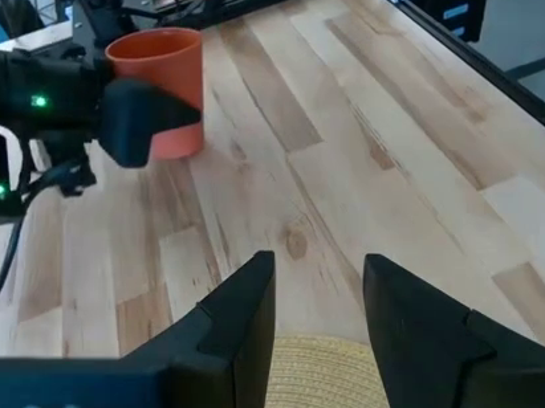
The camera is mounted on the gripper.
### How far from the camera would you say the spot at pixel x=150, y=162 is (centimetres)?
about 46.5 centimetres

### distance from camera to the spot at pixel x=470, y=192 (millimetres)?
about 360 millimetres

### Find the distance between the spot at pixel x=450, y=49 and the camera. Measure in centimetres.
about 49.8 centimetres

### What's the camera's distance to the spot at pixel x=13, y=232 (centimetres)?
about 41.7 centimetres

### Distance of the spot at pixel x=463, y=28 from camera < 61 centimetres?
nope

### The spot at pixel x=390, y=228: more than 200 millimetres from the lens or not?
yep

